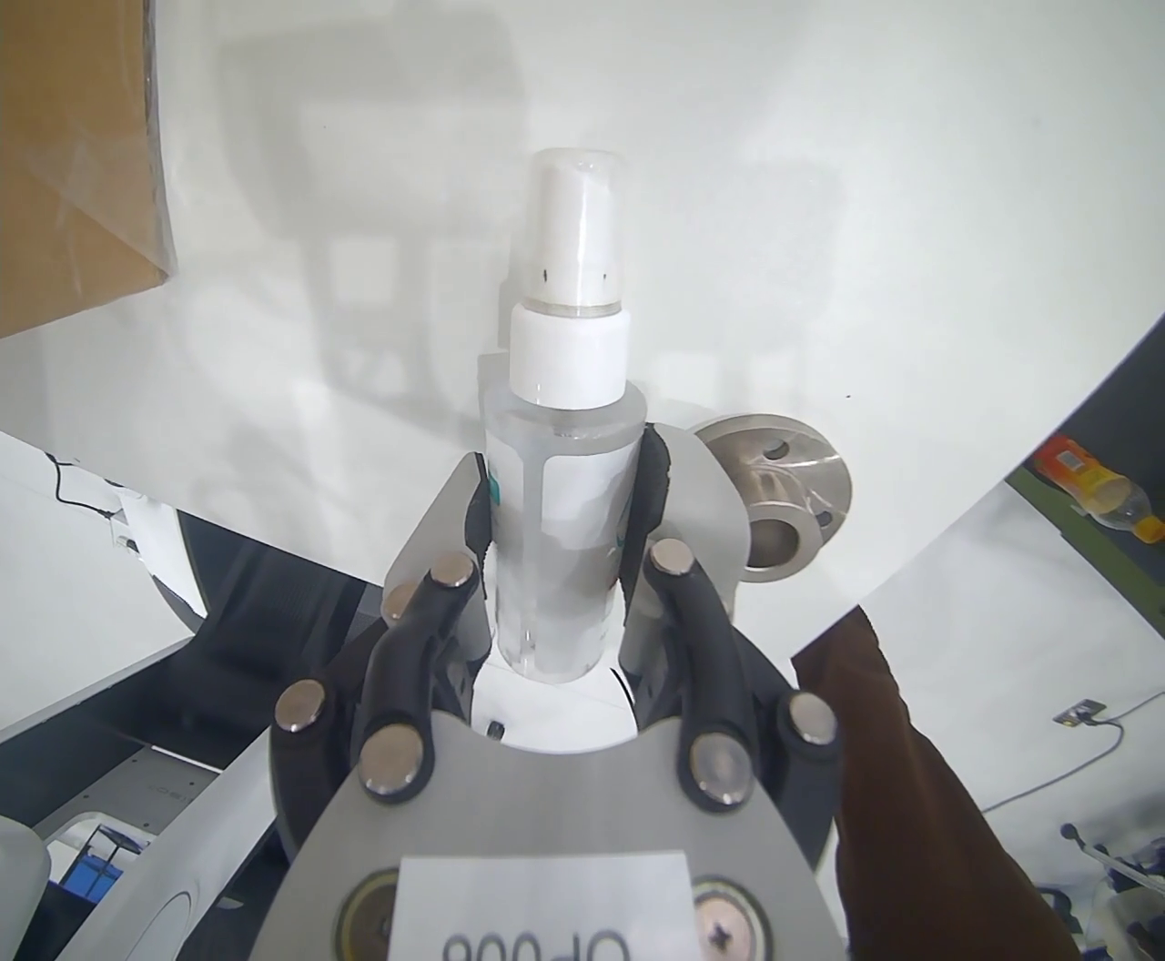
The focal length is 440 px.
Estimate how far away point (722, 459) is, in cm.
12.1
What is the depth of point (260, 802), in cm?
44.0
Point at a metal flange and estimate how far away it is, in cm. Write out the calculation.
Pixel: (772, 509)
Edge pixels: (758, 413), (808, 564)
Size in pixels = sqrt((808 - 758)^2 + (564 - 413)^2) = 159 px
Physical size ≈ 4.4 cm
Distance = focal length * physical size / size in pixels = 440 * 4.4 / 159 = 12.2 cm
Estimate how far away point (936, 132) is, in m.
0.080
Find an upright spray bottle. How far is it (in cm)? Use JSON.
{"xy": [558, 564], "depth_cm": 11.1}
